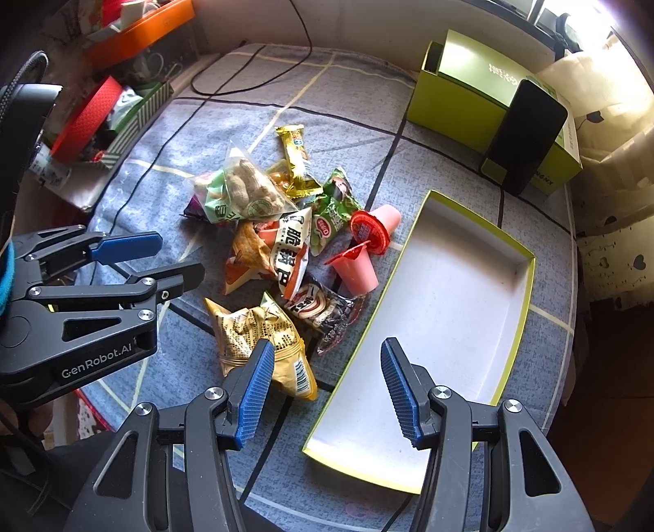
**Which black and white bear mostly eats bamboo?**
The giant panda

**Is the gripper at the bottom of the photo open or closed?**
It's open

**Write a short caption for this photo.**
A gripper hovers over a pile of snack packets beside an empty tray on a cloth-covered table.

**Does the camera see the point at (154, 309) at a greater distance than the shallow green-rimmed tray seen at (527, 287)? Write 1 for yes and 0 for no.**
0

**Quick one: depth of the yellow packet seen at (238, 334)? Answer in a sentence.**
The photo places the yellow packet seen at (238, 334) at a depth of 18.6 centimeters.

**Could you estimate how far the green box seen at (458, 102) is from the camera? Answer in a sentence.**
The distance between the lens and the green box seen at (458, 102) is 23.4 centimeters.

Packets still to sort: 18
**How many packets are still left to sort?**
There are 18 packets left to sort.

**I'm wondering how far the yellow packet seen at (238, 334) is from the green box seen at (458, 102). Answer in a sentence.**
Going straight from the green box seen at (458, 102) to the yellow packet seen at (238, 334) covers 36.5 centimeters.

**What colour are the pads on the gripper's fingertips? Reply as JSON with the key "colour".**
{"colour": "blue"}

